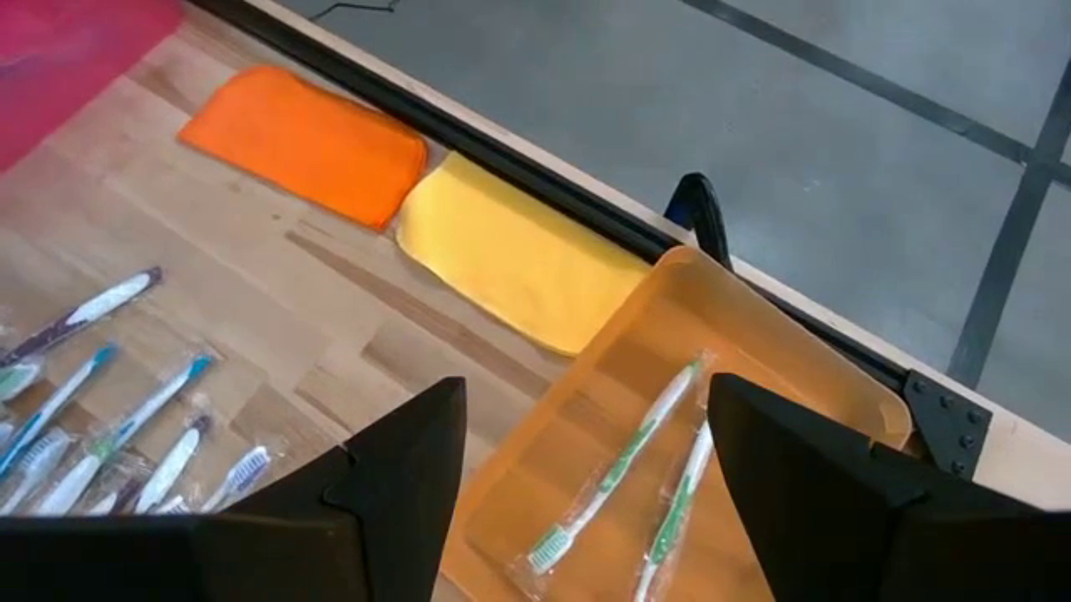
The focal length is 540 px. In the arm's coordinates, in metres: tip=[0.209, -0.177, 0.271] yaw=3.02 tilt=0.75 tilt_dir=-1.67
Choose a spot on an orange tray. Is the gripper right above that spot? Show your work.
Orange tray: pixel (693, 310)
Going straight down, the gripper lands at: (569, 484)
Offset right in the picture ~ 0.095 m
Offset up in the picture ~ 0.122 m
Picture right, in the arm's axes = (cos(yaw), sin(yaw)) = (cos(3.02), sin(3.02)) = (-0.993, 0.121)
Picture up, in the arm's axes = (-sin(yaw), cos(yaw)) = (-0.121, -0.993)
Move = offset right * picture right + offset up * picture up = 0.095 * (-0.993, 0.121) + 0.122 * (-0.121, -0.993) = (-0.109, -0.110) m
Target = tip + move = (0.209, -0.177) + (-0.109, -0.110) = (0.100, -0.287) m
Distance to move = sqrt((-0.109)**2 + (-0.110)**2) = 0.155 m
Lined up (within 0.02 m)? 0.155 >= 0.02, so no
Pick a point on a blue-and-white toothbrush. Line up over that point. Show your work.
Blue-and-white toothbrush: pixel (64, 495)
Going straight down, the gripper lands at: (569, 484)
Offset right in the picture ~ -0.328 m
Offset up in the picture ~ -0.011 m
Picture right, in the arm's axes = (cos(yaw), sin(yaw)) = (cos(3.02), sin(3.02)) = (-0.993, 0.121)
Picture up, in the arm's axes = (-sin(yaw), cos(yaw)) = (-0.121, -0.993)
Move = offset right * picture right + offset up * picture up = -0.328 * (-0.993, 0.121) + (-0.011) * (-0.121, -0.993) = (0.327, -0.029) m
Target = tip + move = (0.209, -0.177) + (0.327, -0.029) = (0.536, -0.206) m
Distance to move = sqrt(0.327**2 + (-0.029)**2) = 0.328 m
Lined up before moving (within 0.02 m)? 0.328 >= 0.02, so no
